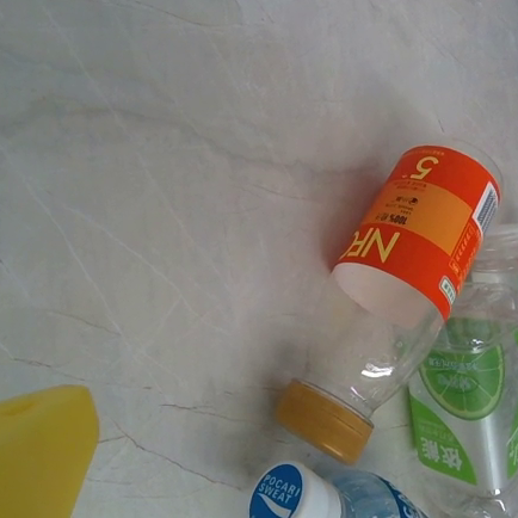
With respect to the picture, does the Pocari bottle at (289, 491) head down or up to reach the orange-label bottle at (426, 220)? up
How should the gripper move laterally to line up with the orange-label bottle at (426, 220): to the right or to the left? right
To get the Pocari bottle at (289, 491) over to the orange-label bottle at (426, 220), would it have to go right or left in the image? right
